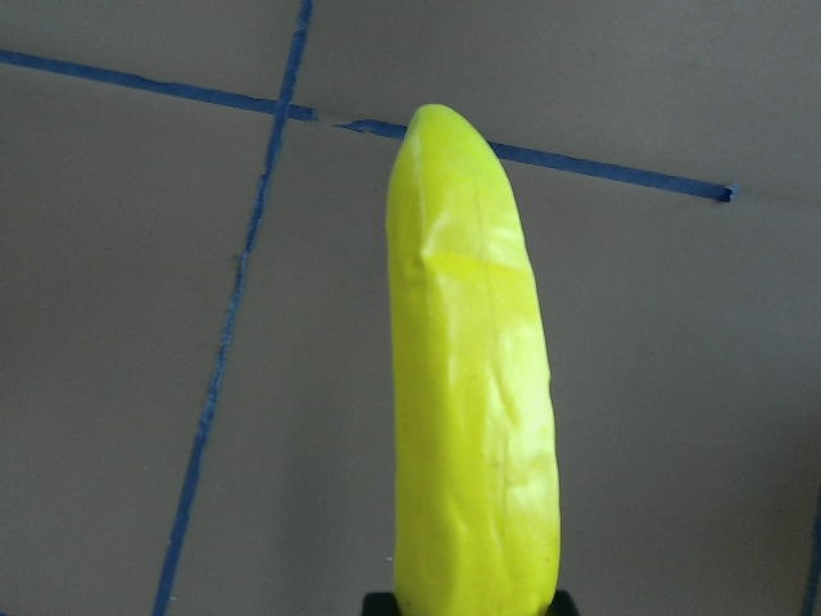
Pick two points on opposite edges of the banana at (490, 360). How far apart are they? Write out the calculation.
True span ≈ 3.4 cm
Endpoints: (393, 362), (547, 359)
Span in the image = √((547 - 393)² + (362 - 359)²) = 154 px
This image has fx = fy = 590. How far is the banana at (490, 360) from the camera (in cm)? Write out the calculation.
Distance from the camera = focal length × true span / span in the image = 590 × 3.4 / 154 = 13.0 cm
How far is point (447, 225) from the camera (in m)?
0.129
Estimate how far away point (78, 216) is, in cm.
43.1
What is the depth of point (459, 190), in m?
0.133
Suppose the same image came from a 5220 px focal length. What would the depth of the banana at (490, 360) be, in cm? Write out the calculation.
Distance from the camera = focal length × true span / span in the image = 5220 × 3.4 / 154 = 115.2 cm
